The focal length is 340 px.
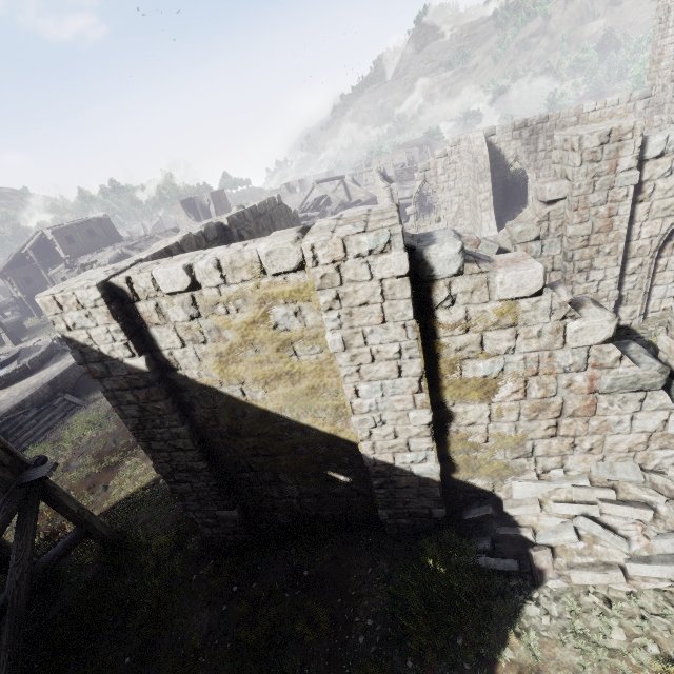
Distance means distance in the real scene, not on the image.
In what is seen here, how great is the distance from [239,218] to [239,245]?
5.46 metres

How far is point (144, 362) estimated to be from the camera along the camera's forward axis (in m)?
5.90

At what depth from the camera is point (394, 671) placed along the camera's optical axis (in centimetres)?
546

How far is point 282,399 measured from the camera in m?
6.20

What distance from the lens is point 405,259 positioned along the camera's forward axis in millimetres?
4277

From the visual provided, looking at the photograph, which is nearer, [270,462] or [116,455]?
[270,462]

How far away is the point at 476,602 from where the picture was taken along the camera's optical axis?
17.8ft

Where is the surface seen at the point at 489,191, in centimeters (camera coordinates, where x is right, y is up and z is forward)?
(836, 801, 1852)

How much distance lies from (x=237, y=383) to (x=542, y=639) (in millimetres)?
6213

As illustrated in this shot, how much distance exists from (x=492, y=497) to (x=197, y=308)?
6740 mm

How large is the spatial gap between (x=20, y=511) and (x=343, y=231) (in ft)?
31.4

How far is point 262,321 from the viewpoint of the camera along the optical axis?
17.7ft

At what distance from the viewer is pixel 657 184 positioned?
808 cm

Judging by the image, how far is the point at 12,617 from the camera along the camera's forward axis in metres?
6.48

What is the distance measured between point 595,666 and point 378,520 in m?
4.12

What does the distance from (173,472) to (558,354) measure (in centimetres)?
783

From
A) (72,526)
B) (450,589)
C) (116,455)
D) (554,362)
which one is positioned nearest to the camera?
(554,362)

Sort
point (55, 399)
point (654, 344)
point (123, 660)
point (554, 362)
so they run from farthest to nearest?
point (55, 399) → point (654, 344) → point (123, 660) → point (554, 362)

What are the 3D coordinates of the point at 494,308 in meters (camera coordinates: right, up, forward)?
(2.26, 0.41, 4.83)

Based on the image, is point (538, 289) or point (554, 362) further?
point (554, 362)

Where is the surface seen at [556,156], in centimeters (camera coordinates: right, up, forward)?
(560, 461, 860)

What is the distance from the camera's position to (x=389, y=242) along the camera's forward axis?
13.9 feet

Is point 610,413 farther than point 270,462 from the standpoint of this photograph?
No
